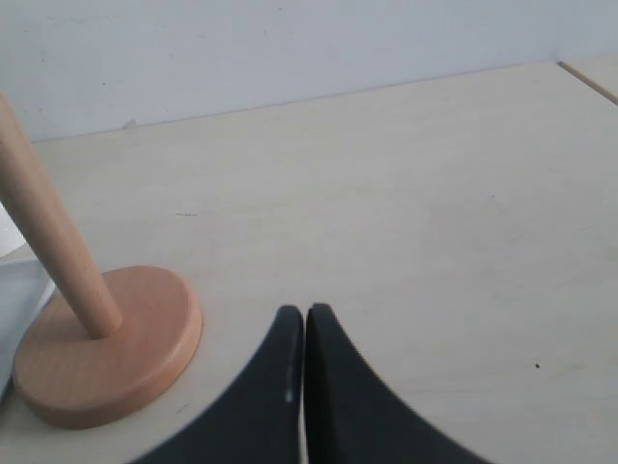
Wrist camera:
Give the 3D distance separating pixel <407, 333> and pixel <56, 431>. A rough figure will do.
229 mm
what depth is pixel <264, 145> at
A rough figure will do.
579 mm
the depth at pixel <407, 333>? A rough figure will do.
318 mm
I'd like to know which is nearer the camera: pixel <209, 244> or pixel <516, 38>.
pixel <209, 244>
